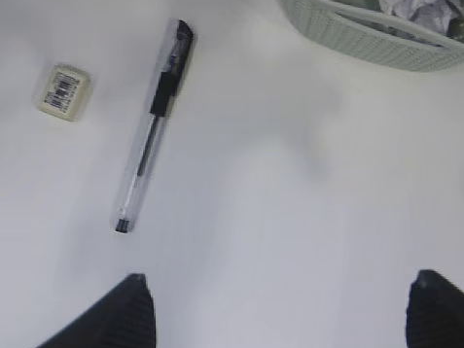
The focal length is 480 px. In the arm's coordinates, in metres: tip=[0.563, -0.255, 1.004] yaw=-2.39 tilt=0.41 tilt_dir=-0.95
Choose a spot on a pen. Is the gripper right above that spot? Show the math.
Pen: at (151, 126)
Spot straight below the gripper: (255, 216)
Offset right in the image ≈ -0.071 m
Offset up in the image ≈ 0.062 m
Image right, in the arm's axes = (cos(yaw), sin(yaw)) = (cos(-2.39), sin(-2.39)) = (-0.731, -0.683)
Image up, in the arm's axes = (-sin(yaw), cos(yaw)) = (0.683, -0.731)
Move = offset right · image right + offset up · image up = -0.071 · (-0.731, -0.683) + 0.062 · (0.683, -0.731) = (0.094, 0.003) m
Goal = tip + move = (0.563, -0.255) + (0.094, 0.003) = (0.657, -0.252) m
Distance to move = √(0.094² + 0.003²) = 0.094 m
Lined up (within 0.02 m)? 0.094 ≥ 0.02, so no
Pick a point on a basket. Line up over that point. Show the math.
Basket: at (358, 28)
Spot straight below the gripper: (255, 216)
Offset right in the image ≈ 0.056 m
Offset up in the image ≈ 0.110 m
Image right, in the arm's axes = (cos(yaw), sin(yaw)) = (cos(-2.39), sin(-2.39)) = (-0.731, -0.683)
Image up, in the arm's axes = (-sin(yaw), cos(yaw)) = (0.683, -0.731)
Move = offset right · image right + offset up · image up = 0.056 · (-0.731, -0.683) + 0.110 · (0.683, -0.731) = (0.034, -0.119) m
Goal = tip + move = (0.563, -0.255) + (0.034, -0.119) = (0.597, -0.374) m
Distance to move = √(0.034² + (-0.119)²) = 0.124 m
Lined up already (within 0.02 m)? 0.124 ≥ 0.02, so no
